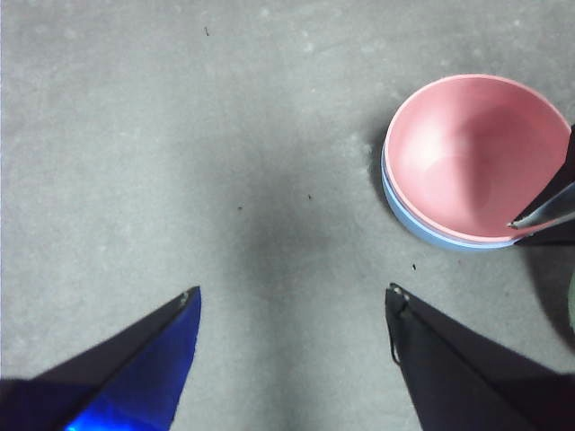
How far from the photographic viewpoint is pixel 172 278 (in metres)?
0.40

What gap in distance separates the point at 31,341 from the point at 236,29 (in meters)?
0.42

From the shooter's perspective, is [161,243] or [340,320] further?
[161,243]

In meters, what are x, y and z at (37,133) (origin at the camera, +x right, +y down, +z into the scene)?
(-0.301, -0.097, 0.480)

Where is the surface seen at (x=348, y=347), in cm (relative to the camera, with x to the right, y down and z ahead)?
(4.9, 11.9, 37.1)

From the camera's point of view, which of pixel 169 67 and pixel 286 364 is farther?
pixel 169 67

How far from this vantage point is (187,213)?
430 millimetres

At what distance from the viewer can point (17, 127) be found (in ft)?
1.59

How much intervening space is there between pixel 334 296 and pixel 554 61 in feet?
1.26

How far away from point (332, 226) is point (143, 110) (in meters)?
0.27

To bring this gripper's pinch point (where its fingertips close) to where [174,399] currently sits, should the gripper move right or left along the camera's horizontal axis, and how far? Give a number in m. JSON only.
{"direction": "left", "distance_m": 0.032}

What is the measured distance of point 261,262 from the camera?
15.97 inches

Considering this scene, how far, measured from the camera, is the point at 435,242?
36.8 centimetres

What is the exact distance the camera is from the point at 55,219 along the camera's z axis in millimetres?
435

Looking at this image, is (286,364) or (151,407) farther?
(286,364)

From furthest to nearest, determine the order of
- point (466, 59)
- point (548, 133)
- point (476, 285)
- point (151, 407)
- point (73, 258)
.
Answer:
1. point (466, 59)
2. point (73, 258)
3. point (476, 285)
4. point (548, 133)
5. point (151, 407)

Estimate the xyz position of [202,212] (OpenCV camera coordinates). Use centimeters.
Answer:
(-9.7, -0.4, 43.0)

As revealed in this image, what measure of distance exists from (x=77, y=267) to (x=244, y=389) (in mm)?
208

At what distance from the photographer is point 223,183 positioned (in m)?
0.44

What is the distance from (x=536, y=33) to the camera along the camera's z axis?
49.8 cm

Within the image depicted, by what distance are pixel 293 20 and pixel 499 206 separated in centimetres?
34.3

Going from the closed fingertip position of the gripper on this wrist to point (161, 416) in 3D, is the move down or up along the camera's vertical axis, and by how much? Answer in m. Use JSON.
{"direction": "down", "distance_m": 0.023}

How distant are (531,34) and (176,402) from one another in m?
0.57

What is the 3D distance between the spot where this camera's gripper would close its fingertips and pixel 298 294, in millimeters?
264

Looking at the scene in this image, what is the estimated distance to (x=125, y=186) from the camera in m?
0.45

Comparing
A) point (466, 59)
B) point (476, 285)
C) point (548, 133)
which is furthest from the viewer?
point (466, 59)

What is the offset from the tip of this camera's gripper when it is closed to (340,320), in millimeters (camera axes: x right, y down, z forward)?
(44, 70, 248)
